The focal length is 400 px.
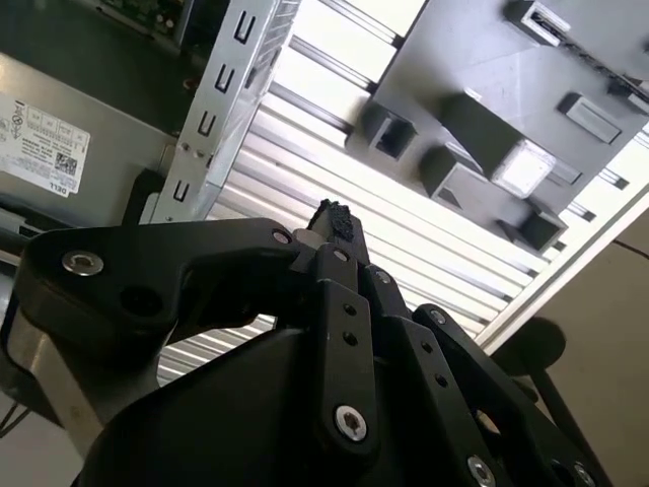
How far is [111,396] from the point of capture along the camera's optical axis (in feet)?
0.21

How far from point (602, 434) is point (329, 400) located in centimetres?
253.7

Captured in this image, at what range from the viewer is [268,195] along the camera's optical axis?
38.5 cm

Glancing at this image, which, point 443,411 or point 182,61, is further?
point 182,61

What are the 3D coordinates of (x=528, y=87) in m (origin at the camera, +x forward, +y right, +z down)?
(0.324, 0.168, -0.126)

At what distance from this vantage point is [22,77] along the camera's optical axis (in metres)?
0.19

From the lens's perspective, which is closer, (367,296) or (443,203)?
(367,296)

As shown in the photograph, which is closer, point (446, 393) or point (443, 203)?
point (446, 393)

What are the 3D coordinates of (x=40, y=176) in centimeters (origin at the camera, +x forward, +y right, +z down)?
(21.1, -15.1, -3.5)

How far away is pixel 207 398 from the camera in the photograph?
0.06 metres

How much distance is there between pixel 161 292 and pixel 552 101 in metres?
0.36

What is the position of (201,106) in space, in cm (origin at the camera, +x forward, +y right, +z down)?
(17.6, -5.4, -6.0)

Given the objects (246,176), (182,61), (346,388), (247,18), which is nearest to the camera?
(346,388)

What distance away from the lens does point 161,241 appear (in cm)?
8.5

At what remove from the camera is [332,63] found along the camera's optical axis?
32.4 centimetres

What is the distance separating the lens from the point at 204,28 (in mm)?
300

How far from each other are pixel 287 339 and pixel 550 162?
0.20 m

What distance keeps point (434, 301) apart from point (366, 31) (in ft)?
0.94

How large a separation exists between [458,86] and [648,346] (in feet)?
6.22

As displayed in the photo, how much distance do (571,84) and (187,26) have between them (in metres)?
0.30

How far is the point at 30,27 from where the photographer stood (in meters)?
0.22

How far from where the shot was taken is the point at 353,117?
34.7cm

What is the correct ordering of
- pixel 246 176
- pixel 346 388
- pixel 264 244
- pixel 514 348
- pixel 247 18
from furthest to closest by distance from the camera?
pixel 514 348
pixel 246 176
pixel 247 18
pixel 264 244
pixel 346 388
